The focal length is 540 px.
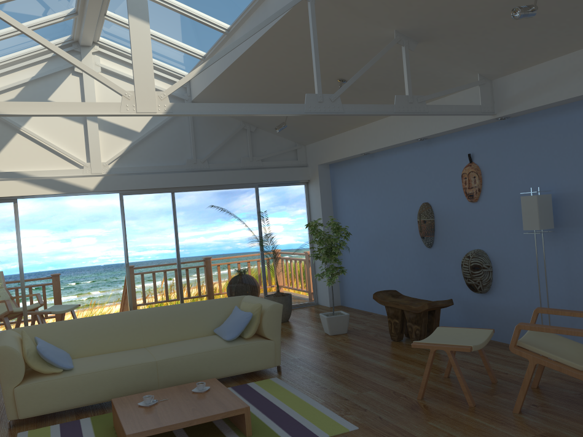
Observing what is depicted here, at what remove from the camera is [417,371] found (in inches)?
188

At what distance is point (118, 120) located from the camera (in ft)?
24.8

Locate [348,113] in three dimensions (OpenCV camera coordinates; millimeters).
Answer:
(460, -854, 4451)

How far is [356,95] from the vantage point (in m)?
6.24

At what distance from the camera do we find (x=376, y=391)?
170 inches

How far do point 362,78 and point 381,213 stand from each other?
2.12 meters

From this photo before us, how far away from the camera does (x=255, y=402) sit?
427 cm

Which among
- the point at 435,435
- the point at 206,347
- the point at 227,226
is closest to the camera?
the point at 435,435

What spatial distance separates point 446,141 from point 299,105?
240 centimetres

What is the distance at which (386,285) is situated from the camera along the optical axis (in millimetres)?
7296

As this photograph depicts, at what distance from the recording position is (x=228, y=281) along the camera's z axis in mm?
8118

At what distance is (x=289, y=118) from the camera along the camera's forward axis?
7.59 meters

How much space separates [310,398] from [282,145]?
504cm

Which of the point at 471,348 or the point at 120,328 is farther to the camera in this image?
the point at 120,328

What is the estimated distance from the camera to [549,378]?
4303 mm

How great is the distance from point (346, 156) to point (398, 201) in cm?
110

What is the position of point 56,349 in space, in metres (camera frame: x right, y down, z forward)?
(-1.97, 1.10, 4.53)

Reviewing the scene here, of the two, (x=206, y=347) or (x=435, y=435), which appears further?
(x=206, y=347)

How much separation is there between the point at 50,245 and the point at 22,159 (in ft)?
21.9

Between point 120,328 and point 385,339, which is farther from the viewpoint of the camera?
point 385,339

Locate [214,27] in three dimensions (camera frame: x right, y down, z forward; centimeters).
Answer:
(-87, -213, 609)

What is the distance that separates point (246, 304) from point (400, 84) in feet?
9.02

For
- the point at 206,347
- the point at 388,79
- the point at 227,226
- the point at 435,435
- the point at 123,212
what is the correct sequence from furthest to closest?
the point at 227,226, the point at 123,212, the point at 388,79, the point at 206,347, the point at 435,435
